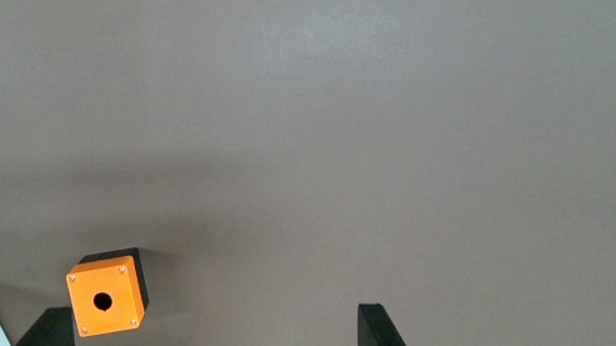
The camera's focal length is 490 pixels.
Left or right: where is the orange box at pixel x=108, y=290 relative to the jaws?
left
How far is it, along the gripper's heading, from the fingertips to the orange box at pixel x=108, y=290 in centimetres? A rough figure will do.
38 cm
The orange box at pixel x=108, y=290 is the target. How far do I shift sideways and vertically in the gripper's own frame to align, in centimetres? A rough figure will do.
15 cm to the left, 16 cm down
